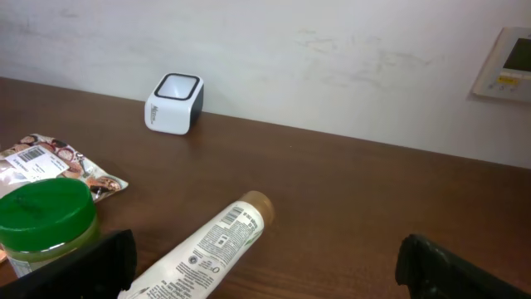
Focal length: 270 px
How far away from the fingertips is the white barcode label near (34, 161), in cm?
36.9 cm
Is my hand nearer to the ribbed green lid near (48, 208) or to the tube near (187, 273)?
the tube
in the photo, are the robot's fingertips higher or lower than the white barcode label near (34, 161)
lower
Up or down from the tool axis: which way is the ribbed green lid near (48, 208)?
down
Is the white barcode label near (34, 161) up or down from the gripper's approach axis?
down
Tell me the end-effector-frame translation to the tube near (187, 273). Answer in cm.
left 6.7 cm, down 12.5 cm and forward 9.5 cm
